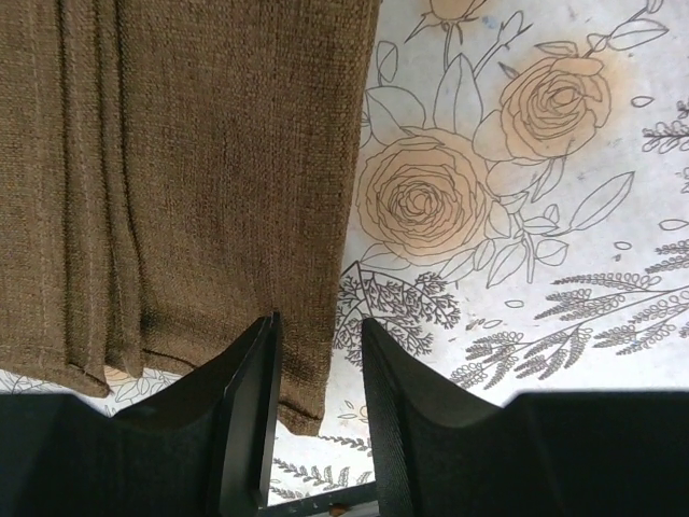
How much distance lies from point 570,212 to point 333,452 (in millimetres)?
135

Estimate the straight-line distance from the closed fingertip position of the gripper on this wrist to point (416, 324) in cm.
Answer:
3.5

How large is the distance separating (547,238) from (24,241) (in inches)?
6.57

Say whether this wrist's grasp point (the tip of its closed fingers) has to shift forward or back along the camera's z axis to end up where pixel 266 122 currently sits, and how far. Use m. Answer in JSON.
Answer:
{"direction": "back", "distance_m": 0.028}

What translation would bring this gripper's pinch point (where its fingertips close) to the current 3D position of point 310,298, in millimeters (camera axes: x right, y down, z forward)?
(-2, -8, -4)

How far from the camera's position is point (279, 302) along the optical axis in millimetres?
148

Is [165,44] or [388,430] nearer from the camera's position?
[388,430]

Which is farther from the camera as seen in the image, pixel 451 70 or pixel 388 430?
pixel 451 70

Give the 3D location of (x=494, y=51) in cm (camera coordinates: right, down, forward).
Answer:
(3.7, -5.2, 11.7)

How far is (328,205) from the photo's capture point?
12.8cm

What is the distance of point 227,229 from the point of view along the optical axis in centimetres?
13.8

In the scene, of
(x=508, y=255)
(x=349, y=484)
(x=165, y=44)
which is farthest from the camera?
(x=349, y=484)

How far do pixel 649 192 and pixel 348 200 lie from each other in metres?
0.082

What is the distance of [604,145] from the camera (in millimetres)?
124

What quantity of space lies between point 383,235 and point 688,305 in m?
0.094

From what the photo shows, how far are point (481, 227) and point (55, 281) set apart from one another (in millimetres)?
141

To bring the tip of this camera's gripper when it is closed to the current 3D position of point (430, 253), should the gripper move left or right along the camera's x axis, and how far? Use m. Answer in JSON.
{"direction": "right", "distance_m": 0.035}

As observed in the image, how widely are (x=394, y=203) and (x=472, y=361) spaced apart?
2.58 inches

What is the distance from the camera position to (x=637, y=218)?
0.434 feet

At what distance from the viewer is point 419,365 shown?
0.100m

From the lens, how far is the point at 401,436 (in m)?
0.077

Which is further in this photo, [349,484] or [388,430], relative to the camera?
[349,484]

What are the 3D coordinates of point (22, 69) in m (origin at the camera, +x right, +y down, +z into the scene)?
(-0.088, -0.052, 0.122)

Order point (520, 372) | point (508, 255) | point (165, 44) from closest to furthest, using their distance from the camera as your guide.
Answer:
point (165, 44), point (508, 255), point (520, 372)

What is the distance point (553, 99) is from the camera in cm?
12.1

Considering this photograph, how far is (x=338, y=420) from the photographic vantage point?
18.8cm

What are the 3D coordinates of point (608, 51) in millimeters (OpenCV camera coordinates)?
(64, -50, 114)
